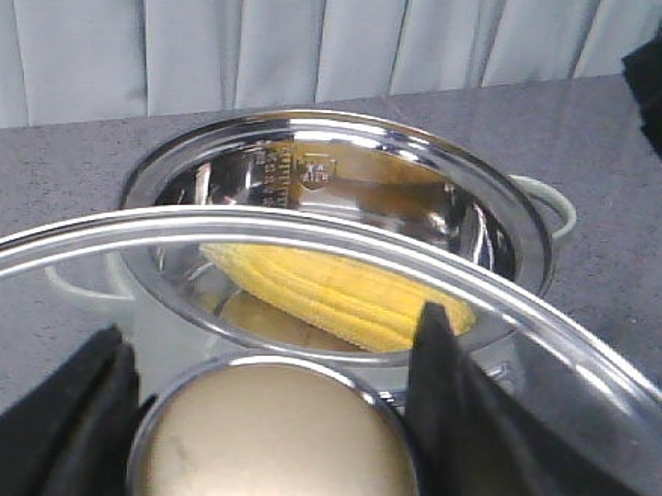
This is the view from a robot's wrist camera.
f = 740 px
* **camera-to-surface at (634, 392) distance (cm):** 18.2
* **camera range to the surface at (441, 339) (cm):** 11.7
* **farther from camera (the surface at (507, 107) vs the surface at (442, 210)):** surface at (507, 107)
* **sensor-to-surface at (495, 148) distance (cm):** 78.3
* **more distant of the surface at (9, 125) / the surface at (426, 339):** surface at (9, 125)
